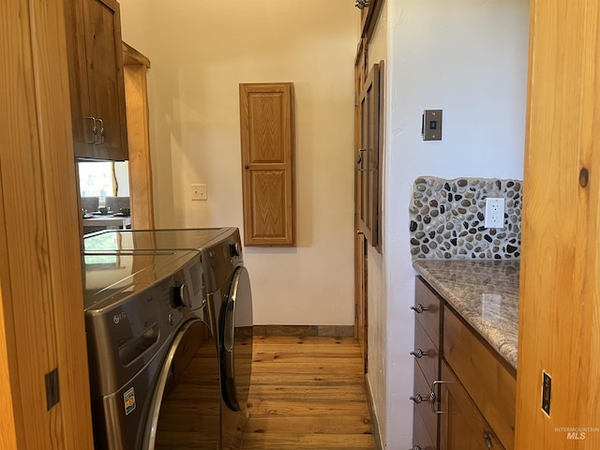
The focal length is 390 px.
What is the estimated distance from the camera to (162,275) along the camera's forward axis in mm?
911

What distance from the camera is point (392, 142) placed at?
1.40 meters

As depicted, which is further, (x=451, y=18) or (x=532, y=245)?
(x=451, y=18)

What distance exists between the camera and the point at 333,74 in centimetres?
282

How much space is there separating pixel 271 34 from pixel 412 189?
1.98m

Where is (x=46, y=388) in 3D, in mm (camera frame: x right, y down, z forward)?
(-354, 228, 541)

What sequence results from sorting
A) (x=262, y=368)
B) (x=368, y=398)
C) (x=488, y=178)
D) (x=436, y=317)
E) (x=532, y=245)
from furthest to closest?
(x=262, y=368)
(x=368, y=398)
(x=488, y=178)
(x=436, y=317)
(x=532, y=245)

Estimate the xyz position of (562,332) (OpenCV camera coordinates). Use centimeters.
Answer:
(30, 12, 44)

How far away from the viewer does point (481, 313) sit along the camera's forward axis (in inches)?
34.0

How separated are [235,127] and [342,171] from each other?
33.8 inches

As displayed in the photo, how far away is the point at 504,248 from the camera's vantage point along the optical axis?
1.41m

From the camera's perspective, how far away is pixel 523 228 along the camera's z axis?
54 centimetres

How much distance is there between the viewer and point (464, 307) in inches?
36.2

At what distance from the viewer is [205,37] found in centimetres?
284

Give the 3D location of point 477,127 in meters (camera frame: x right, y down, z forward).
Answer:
(0.63, -0.35, 1.38)

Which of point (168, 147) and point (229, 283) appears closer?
point (229, 283)

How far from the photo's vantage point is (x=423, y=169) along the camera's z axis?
141 centimetres

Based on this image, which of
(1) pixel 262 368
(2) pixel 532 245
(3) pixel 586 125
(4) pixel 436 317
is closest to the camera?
(3) pixel 586 125

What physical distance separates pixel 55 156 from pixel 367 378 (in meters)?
2.07

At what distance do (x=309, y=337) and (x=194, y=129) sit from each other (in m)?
1.81

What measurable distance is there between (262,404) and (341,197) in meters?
1.52

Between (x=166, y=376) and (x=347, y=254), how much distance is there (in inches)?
87.5

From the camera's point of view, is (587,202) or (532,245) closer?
(587,202)
